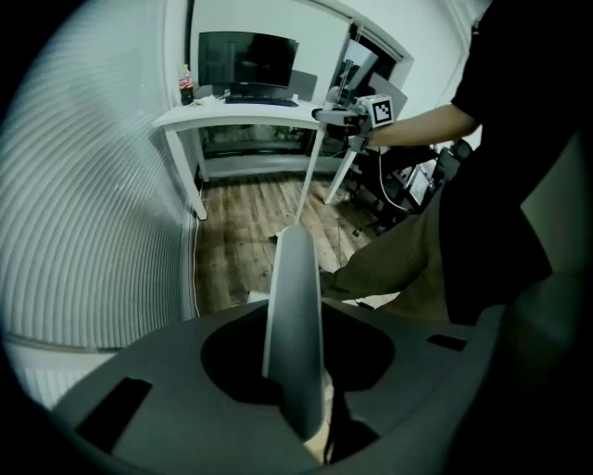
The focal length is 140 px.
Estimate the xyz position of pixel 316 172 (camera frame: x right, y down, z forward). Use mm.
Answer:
(274, -786, 1654)

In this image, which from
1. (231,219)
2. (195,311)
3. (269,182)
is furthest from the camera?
(269,182)

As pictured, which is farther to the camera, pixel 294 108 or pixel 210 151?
pixel 210 151

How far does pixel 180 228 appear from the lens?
786 millimetres

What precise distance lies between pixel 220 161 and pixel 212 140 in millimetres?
656

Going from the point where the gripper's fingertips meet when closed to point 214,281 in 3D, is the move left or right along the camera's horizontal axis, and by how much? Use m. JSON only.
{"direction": "left", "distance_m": 0.505}

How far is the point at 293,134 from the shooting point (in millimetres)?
2005

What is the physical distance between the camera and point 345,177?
174.3cm

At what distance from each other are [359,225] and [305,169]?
91.7 cm

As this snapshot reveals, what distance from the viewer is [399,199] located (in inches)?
33.21

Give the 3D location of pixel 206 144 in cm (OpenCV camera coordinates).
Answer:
(-115.3, -118.0, 145.3)

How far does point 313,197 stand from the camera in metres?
1.38

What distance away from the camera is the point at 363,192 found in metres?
1.64

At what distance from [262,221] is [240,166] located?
72.6 centimetres

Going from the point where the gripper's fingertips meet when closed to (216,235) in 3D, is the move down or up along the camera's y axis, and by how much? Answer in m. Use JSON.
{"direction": "up", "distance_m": 0.049}

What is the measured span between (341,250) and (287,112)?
101.7cm

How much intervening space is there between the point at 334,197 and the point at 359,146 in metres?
1.17

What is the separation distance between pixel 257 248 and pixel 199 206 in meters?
0.52

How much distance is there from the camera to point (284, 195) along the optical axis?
4.281ft

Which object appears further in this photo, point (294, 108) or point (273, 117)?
point (294, 108)

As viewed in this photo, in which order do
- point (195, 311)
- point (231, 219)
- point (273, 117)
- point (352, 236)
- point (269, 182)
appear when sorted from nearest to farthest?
point (273, 117) → point (195, 311) → point (231, 219) → point (352, 236) → point (269, 182)

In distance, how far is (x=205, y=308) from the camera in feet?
2.22

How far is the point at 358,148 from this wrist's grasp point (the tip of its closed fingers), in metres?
0.41

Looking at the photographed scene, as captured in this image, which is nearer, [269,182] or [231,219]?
[231,219]

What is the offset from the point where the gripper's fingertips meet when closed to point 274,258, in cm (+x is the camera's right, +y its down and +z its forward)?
(-14.6, 11.1, 84.0)

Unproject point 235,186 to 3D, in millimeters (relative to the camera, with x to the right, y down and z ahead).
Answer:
(-561, -456, 1236)

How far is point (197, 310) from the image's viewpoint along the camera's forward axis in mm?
655
